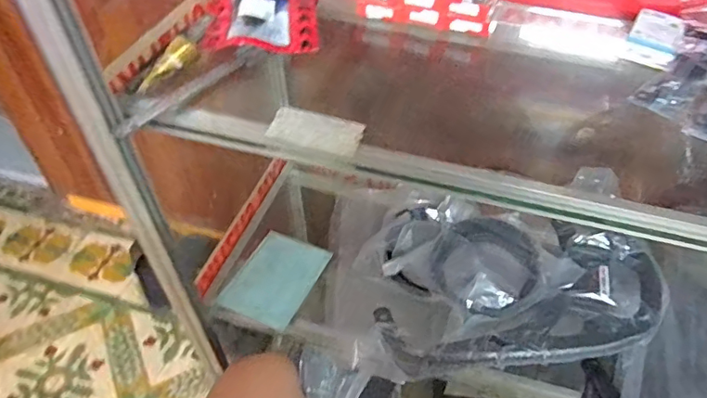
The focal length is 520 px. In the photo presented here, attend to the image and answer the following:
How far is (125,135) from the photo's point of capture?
512 millimetres

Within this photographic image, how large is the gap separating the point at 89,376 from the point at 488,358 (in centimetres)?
95.6

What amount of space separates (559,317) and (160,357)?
0.938m

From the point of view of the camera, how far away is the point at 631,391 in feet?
2.150

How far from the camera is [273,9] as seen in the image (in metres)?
0.618

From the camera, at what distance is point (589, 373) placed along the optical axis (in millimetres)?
699

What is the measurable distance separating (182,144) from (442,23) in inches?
27.80

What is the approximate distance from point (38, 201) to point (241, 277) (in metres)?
1.006

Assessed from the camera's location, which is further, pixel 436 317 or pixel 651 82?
pixel 436 317

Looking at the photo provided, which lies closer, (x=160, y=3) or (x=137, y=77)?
(x=137, y=77)

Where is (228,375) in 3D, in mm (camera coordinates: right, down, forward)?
(-149, 218, 675)

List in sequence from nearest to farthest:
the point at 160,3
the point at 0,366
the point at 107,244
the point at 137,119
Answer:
the point at 137,119 < the point at 160,3 < the point at 0,366 < the point at 107,244

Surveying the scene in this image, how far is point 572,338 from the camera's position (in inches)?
25.12

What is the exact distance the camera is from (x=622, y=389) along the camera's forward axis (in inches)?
26.19

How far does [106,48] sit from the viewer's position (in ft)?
1.900

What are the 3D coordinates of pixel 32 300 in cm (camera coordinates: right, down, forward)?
(-75.5, 24.1, 136.0)

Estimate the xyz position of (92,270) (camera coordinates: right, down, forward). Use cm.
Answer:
(-65.0, 18.0, 142.2)

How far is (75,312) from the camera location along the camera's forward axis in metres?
1.334

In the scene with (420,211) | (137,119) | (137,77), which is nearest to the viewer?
(137,119)

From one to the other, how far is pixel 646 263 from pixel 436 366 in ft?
1.092

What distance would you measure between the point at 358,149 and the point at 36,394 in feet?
3.523

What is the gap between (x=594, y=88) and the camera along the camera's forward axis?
971 millimetres

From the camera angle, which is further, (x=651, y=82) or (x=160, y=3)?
(x=160, y=3)
